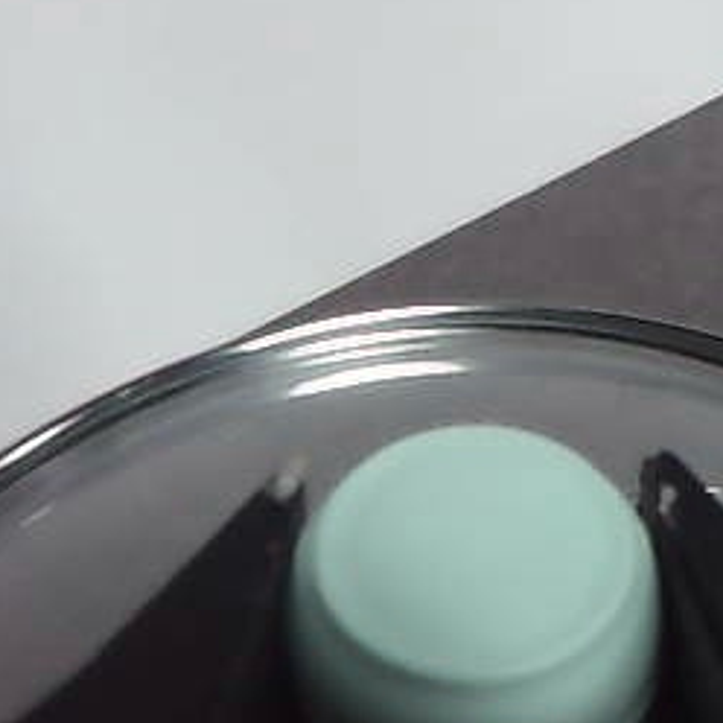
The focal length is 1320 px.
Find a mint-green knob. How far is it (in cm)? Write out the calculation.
Location: (473, 590)
Edges: (292, 612), (657, 612)
Size in pixels = 657 − 292 = 365 px
True size ≈ 2.8 cm
Depth = focal length × true size ÷ size in pixels = 1320 × 2.8 ÷ 365 = 10.1 cm
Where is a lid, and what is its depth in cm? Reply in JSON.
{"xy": [39, 552], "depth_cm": 15.8}
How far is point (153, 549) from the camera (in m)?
0.159
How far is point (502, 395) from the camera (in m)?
0.172
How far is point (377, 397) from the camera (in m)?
0.171
